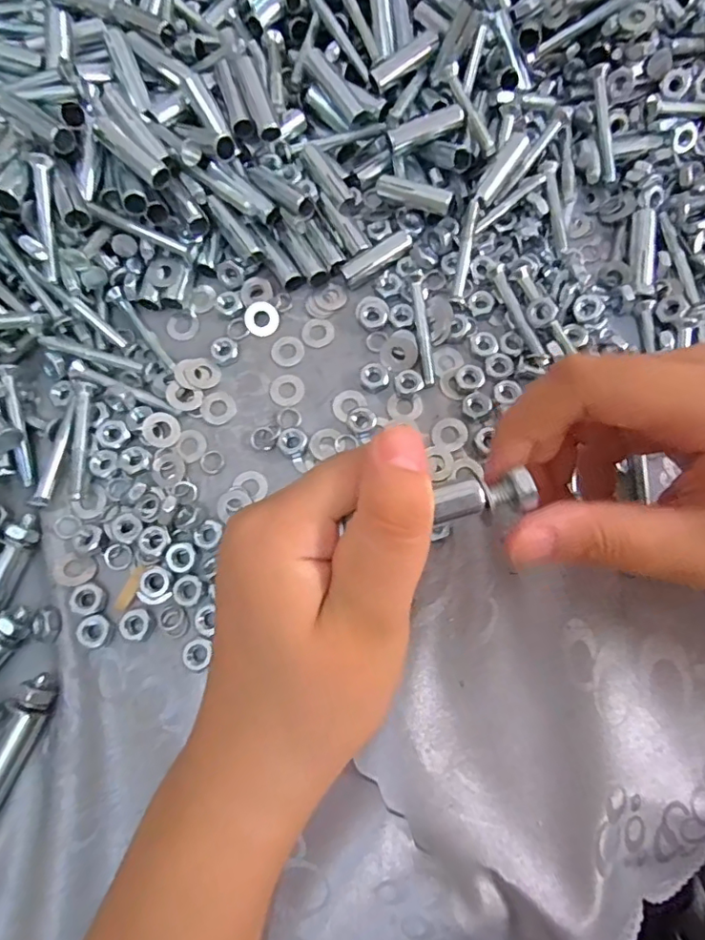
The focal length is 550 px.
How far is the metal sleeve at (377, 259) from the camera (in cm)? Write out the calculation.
Edge pixels: (344, 279), (410, 235)
Real size ≈ 4.0 cm
Size in pixels = √((410 - 344)² + (279 - 235)²) = 79 px
Distance from the camera = focal length × real size / size in pixels = 550 × 4.0 / 79 = 27.8 cm
